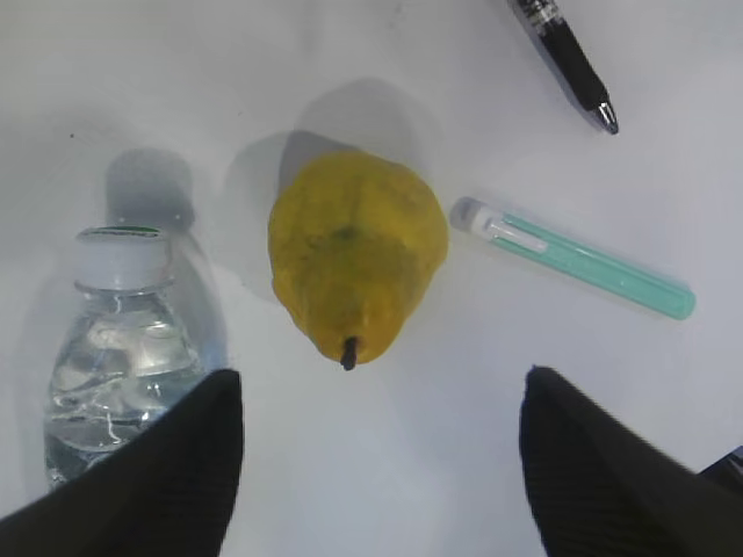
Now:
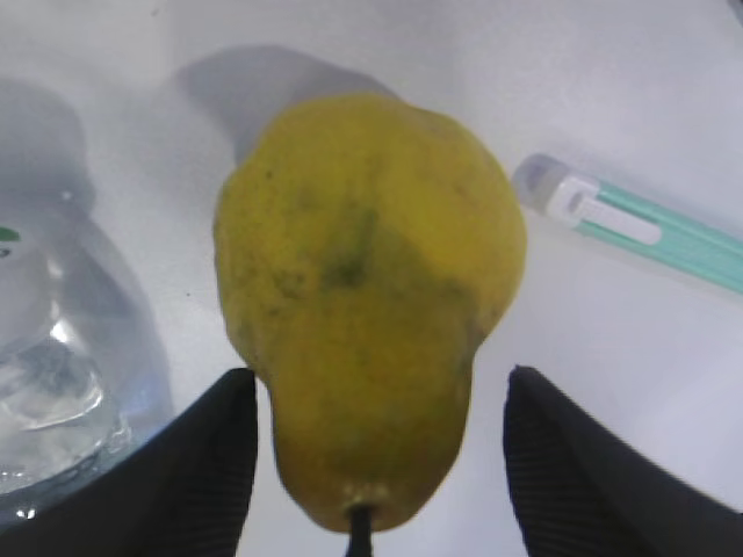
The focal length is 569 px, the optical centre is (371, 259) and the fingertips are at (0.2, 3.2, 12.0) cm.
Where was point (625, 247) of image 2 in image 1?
[525, 256]
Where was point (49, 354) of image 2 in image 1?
[160, 303]
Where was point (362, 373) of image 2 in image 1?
[352, 275]
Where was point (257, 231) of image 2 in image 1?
[295, 216]
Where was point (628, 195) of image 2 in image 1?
[523, 222]
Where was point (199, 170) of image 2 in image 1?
[257, 203]
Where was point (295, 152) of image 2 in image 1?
[317, 173]
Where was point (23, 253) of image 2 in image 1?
[163, 237]
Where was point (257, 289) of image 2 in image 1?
[295, 246]
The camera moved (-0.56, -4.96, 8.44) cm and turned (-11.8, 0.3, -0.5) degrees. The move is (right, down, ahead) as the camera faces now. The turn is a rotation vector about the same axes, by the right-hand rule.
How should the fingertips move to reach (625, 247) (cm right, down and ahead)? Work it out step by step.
In image 1: (525, 256)
Lens distortion: small
Without the rotation = (525, 256) rotated by (11.8, -0.3, 0.5) degrees = (526, 138)
Shift in y = 138 - 247 = -109 px
Pixels from centre = 138 - 259 = -121 px
Depth = (focal length × move down - pixels from centre × move ahead) / shift = (569 × (-4.96) - (-121) × 8.44) / (-109) = (-2822.24 - (-1021.24)) / (-109) = -1801 / (-109) = 16.5 cm
Right of the camera = (x - centre x) × depth / focal length = (625 - 371) × 16.5 / 569 = 7.4 cm
Down from the camera = (y - centre y) × depth / focal length = (247 - 259) × 16.5 / 569 = -0.3 cm
From the fingertips = (right, down, depth) - fingertips = (7.4, -0.3, 16.5) - (0.2, 3.2, 12.0) = (7.2, -3.5, 4.5) cm
Would closing now pinch that exact spot? no
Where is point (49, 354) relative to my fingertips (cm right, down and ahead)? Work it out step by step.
In image 1: (160, 303)
Lens distortion: small
Without the rotation = (160, 303) rotated by (11.8, -0.3, 0.5) degrees = (156, 183)
Shift in y = 183 - 354 = -171 px
Pixels from centre = 183 - 259 = -76 px
Depth = (focal length × move down - pixels from centre × move ahead) / shift = (569 × (-4.96) - (-76) × 8.44) / (-171) = (-2822.24 - (-641.44)) / (-171) = -2180.8 / (-171) = 12.8 cm
Right of the camera = (x - centre x) × depth / focal length = (49 - 371) × 12.8 / 569 = -7.2 cm
Down from the camera = (y - centre y) × depth / focal length = (354 - 259) × 12.8 / 569 = 2.1 cm
From the fingertips = (right, down, depth) - fingertips = (-7.2, 2.1, 12.8) - (0.2, 3.2, 12.0) = (-7.4, -1.1, 0.8) cm
Would closing now pinch that exact spot? no
